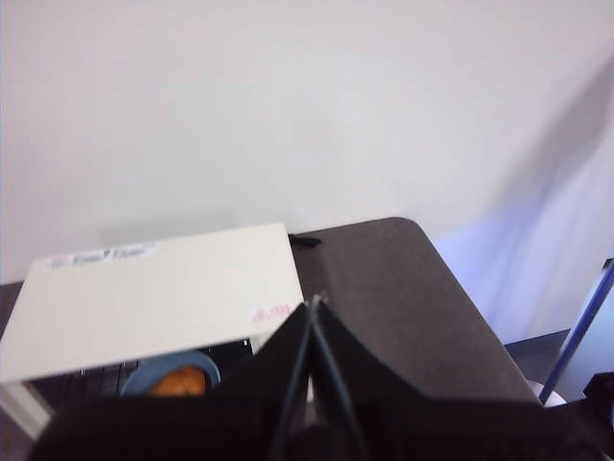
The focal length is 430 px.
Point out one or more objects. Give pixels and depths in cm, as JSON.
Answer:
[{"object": "potato", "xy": [178, 384], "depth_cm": 53.3}, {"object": "bowl", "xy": [143, 376], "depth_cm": 52.3}]

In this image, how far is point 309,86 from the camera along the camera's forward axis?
2.422 feet

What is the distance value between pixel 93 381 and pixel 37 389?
133 millimetres

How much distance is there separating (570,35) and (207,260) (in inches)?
29.91

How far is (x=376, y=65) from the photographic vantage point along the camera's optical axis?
0.742m

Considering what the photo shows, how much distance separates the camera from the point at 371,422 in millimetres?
64

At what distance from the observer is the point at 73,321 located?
1.732 ft

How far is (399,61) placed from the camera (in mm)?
746

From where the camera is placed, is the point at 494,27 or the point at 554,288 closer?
the point at 494,27

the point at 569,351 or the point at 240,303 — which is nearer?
the point at 240,303

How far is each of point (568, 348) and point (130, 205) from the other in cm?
117.8

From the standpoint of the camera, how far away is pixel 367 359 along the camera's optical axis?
9.4cm

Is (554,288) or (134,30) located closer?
(134,30)

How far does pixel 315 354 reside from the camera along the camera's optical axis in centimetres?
11.3

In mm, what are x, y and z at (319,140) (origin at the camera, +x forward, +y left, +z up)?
(815, -23, 169)

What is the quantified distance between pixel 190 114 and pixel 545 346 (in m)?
1.527

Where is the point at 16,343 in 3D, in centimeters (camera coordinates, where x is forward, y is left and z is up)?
(50.6, 33.3, -12.9)

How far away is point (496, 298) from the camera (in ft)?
4.413
